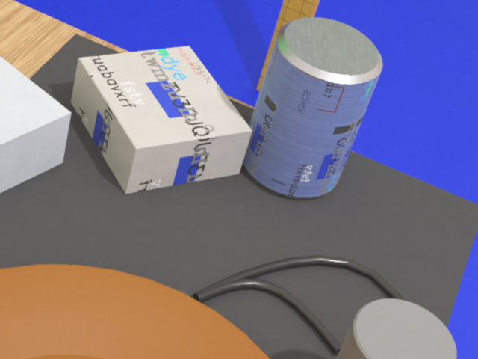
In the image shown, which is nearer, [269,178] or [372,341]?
[372,341]

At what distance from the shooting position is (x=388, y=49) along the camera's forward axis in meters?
2.45

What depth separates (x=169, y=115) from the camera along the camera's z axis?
743 mm

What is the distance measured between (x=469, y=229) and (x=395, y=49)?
1.70 meters

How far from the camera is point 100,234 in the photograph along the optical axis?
0.70m

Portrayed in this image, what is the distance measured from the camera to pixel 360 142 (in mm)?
2158

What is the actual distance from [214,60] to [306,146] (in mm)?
1534

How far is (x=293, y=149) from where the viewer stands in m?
0.74

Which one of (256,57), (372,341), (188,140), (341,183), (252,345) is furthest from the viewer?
(256,57)

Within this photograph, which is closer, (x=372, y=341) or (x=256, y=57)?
(x=372, y=341)

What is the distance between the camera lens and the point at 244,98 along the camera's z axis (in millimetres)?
2177

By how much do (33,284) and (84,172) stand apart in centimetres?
12.9

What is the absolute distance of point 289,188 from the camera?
2.503ft

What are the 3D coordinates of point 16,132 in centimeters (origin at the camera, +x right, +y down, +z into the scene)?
(-14.1, -2.9, 68.7)

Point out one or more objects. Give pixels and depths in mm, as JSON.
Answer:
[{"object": "box", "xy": [159, 118], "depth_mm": 738}]

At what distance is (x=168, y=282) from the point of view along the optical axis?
684 millimetres

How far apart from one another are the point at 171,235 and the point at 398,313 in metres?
0.18

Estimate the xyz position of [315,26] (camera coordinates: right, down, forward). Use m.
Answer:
(0.052, -0.104, 0.743)
